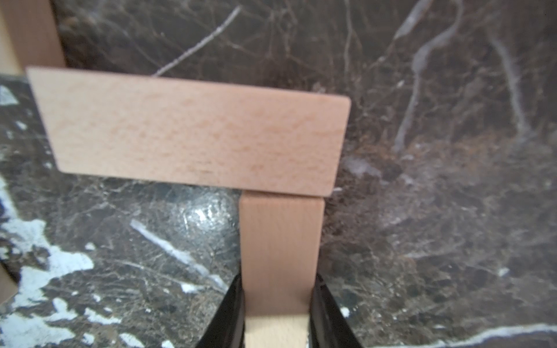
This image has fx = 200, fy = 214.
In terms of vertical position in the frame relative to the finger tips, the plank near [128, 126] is further up.
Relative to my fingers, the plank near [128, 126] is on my left.
